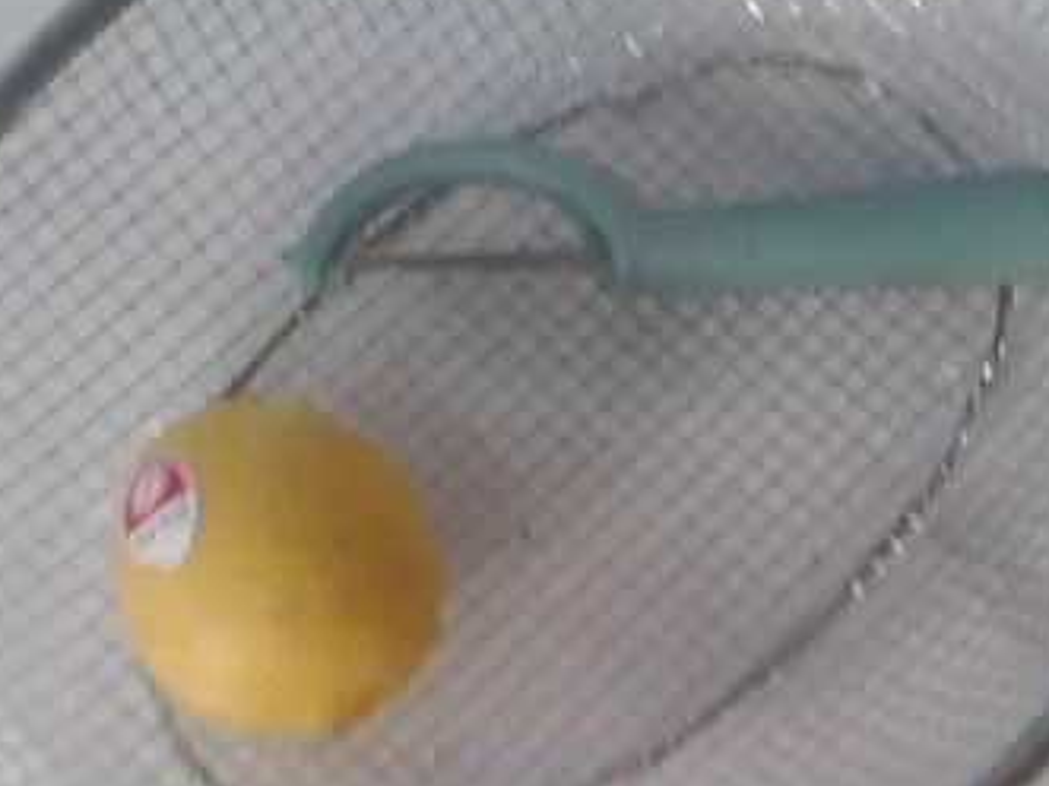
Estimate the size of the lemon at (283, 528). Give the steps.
True size ≈ 6.0 cm
Opposite edges: (269, 735), (293, 403)
Size in the image = √((293 − 269)² + (735 − 403)²) = 333 px
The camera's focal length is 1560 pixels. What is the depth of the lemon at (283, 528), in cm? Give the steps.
Depth = focal length × true size / size in the image = 1560 × 6.0 / 333 = 28.1 cm
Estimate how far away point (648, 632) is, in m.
0.329
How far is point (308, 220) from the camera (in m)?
0.338
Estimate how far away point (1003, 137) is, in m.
0.334
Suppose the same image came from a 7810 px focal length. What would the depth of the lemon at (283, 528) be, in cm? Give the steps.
Depth = focal length × true size / size in the image = 7810 × 6.0 / 333 = 140.7 cm
